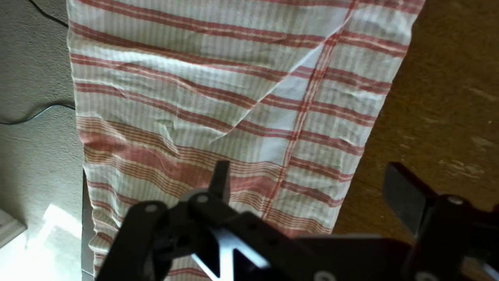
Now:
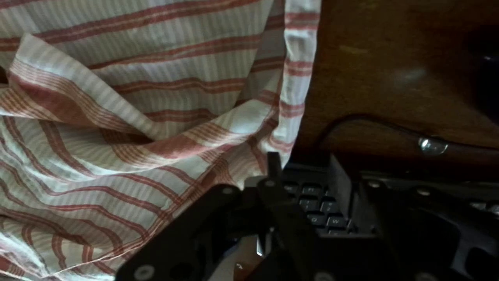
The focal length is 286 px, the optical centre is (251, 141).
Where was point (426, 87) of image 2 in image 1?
out of view
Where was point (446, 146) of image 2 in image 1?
out of view
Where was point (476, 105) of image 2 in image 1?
out of view
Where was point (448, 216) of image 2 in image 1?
on the gripper
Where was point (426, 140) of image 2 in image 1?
out of view
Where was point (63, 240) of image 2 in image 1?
out of view
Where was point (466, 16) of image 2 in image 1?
out of view
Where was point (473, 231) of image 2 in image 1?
on the gripper
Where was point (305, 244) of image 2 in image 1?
on the gripper
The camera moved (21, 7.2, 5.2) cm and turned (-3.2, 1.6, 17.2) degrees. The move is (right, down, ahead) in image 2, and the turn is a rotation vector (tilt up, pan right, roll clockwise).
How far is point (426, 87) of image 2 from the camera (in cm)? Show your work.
In image 1: out of view, so can't triangulate
Depth ≈ 21.3 cm
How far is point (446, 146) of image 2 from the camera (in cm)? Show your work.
In image 1: out of view, so can't triangulate
Depth ≈ 23.9 cm
